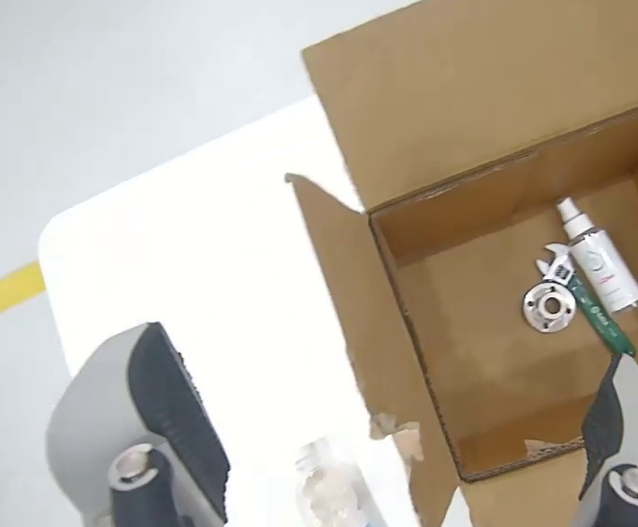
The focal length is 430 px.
Depth to the wrench at [595, 314], please.
It's 43.0 centimetres away.
Checking: how far is point [254, 522] from my camera right now?
The camera is 49.5 centimetres from point [254, 522].
Which object, the tabletop at [193, 219] or the spray bottle at [599, 265], has more distance to the camera?
The tabletop is further away.
Is point [175, 84] nearer to the camera than the flange at [546, 307], or the other way round?
Pretty sure it's the flange at [546, 307].
Determine the additional camera distance of point [259, 452] over point [479, 517].
22.8 centimetres behind.
